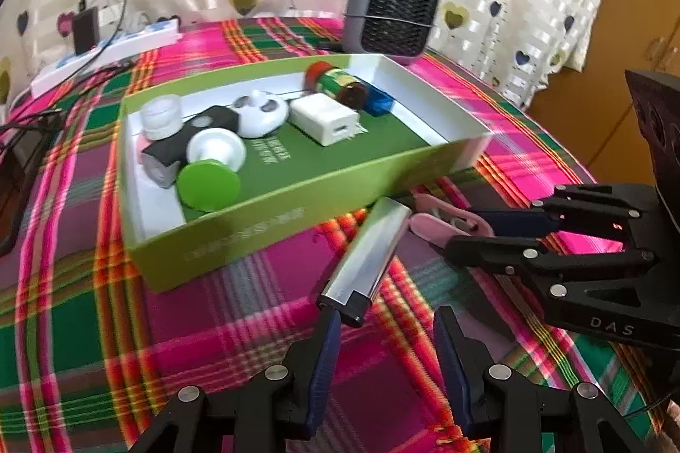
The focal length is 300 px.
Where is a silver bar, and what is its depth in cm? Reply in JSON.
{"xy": [366, 248], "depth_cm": 14.3}
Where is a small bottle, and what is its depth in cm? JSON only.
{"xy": [337, 82], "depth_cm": 20.5}
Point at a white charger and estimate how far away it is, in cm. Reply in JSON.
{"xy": [327, 121], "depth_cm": 18.1}
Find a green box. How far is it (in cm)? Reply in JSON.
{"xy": [268, 224], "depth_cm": 12.5}
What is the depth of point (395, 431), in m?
0.104
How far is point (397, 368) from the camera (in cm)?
12.2
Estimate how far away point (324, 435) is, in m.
0.096
